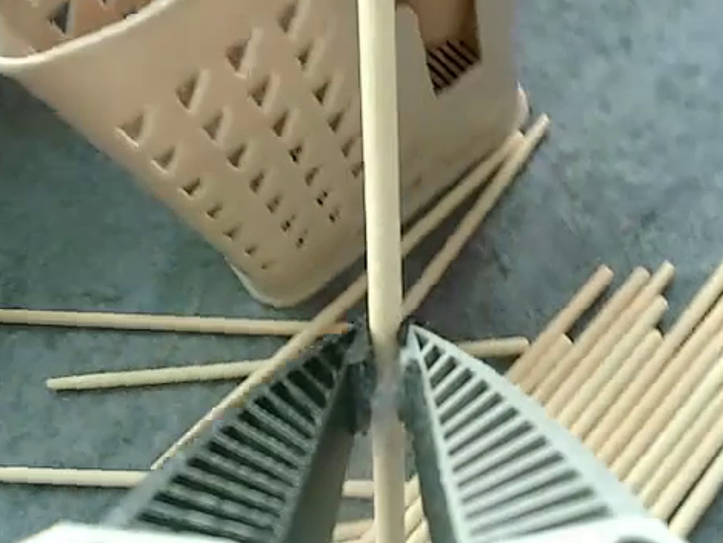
**the point at (454, 128) or the basket at (213, 96) nearer to camera**
The basket at (213, 96).

**What is the true 3D distance from the point at (242, 425) to the basket at (213, 96)?**
10.0 centimetres.

**The point at (511, 451) closer than 23 centimetres to the lens? (yes/no)**
Yes.

**Is the point at (66, 3) farther from the camera than the point at (242, 425)? (yes/no)**
Yes.

